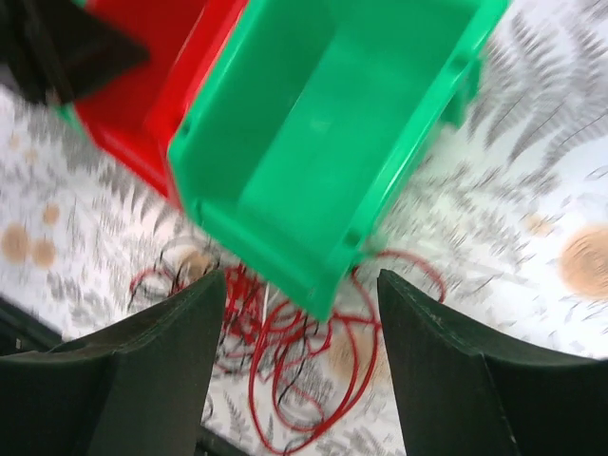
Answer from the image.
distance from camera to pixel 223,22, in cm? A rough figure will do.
Around 31cm
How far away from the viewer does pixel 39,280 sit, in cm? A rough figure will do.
Around 37cm
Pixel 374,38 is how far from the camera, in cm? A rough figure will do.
Around 25cm
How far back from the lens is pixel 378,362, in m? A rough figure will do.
Around 0.27m
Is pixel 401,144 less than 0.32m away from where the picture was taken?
Yes
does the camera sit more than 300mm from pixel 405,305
No
